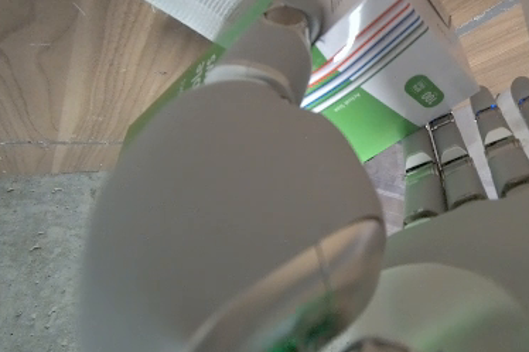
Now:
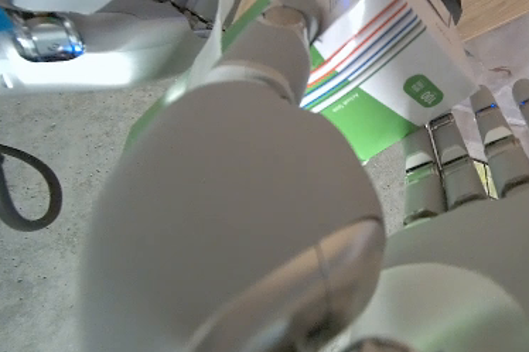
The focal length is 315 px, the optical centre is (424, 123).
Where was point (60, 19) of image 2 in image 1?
out of view
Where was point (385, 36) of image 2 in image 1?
moved
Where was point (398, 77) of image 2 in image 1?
moved
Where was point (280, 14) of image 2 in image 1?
on the gripper
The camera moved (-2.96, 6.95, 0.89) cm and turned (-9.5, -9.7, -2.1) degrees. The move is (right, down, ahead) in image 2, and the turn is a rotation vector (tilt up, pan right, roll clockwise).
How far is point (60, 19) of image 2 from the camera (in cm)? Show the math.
Match in image 1: out of view, so can't triangulate
Estimated depth ≈ 16.7 cm
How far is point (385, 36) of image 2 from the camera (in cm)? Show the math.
Match in image 1: it moved, so can't triangulate
Estimated depth ≈ 11.2 cm
